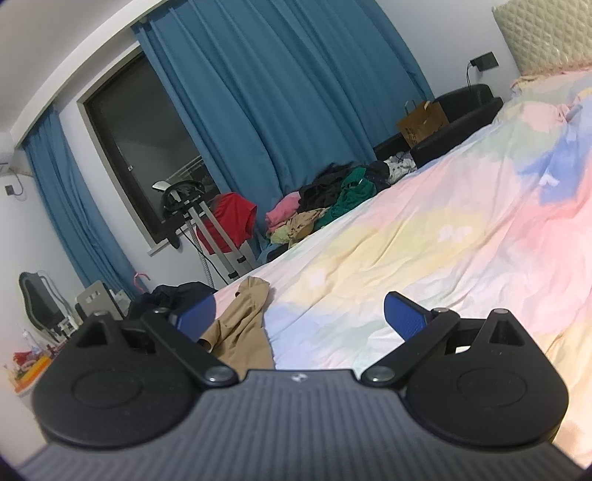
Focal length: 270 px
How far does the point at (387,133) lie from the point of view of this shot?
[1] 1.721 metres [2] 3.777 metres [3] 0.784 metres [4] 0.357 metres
[1] 1.721 metres
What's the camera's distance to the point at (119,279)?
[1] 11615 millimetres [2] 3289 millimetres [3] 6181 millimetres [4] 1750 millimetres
[4] 1750 millimetres
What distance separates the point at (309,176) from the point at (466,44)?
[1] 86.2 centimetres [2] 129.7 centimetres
[2] 129.7 centimetres
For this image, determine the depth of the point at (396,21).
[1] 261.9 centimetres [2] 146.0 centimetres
[2] 146.0 centimetres
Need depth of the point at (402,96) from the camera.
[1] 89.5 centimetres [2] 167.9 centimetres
[2] 167.9 centimetres
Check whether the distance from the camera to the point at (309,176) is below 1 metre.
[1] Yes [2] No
[2] No
